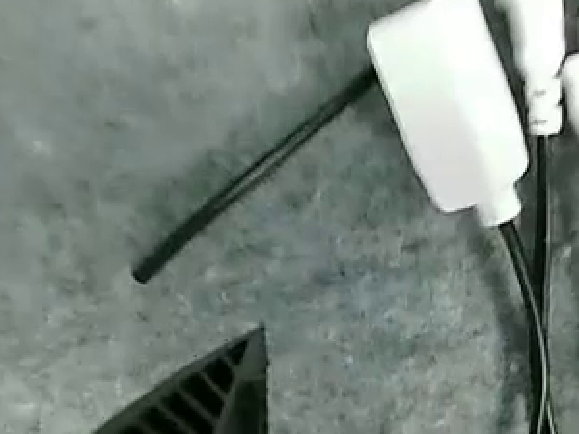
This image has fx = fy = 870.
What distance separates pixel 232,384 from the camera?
~11.9 cm
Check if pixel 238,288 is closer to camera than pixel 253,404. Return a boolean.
False
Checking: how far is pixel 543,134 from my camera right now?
~21.9 cm
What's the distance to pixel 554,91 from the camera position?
~21.4 cm
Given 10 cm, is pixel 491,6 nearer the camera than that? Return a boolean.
False
